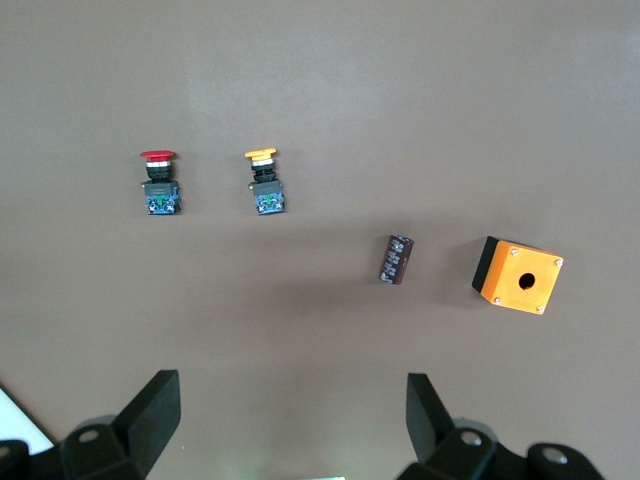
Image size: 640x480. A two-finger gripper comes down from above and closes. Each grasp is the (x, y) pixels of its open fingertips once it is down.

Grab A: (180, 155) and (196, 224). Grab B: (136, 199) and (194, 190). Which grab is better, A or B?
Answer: B

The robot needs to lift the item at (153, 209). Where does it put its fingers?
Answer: [[139, 182], [186, 182]]

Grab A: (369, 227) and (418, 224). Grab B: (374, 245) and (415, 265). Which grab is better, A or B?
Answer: B

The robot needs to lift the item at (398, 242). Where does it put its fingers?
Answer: [[378, 253], [411, 261]]

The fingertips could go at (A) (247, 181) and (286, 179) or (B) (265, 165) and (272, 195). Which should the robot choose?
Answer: A

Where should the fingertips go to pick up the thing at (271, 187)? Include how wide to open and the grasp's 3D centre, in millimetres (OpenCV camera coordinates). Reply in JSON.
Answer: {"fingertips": [[244, 184], [288, 177]], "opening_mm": 58, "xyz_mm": [-72, -78, 500]}

